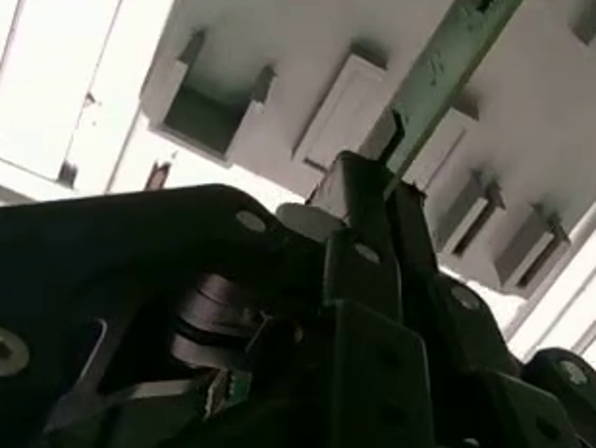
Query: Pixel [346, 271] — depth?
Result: 111 millimeters.
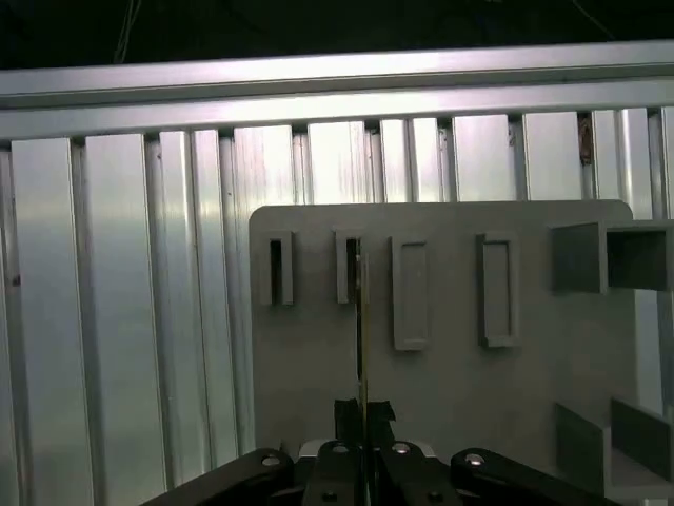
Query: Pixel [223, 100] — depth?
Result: 226 millimeters.
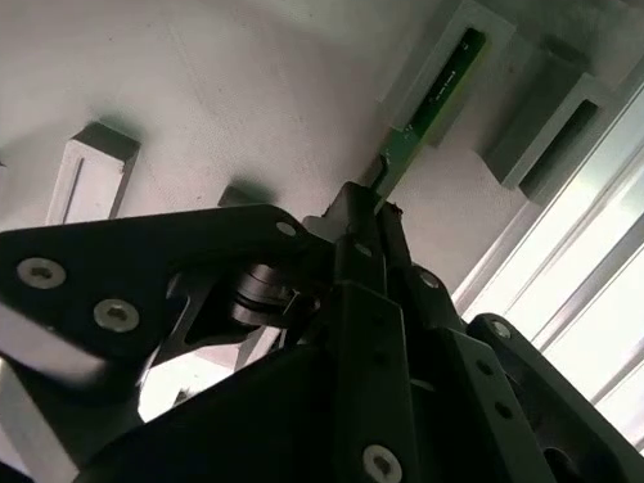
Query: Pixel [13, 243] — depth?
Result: 74 millimeters.
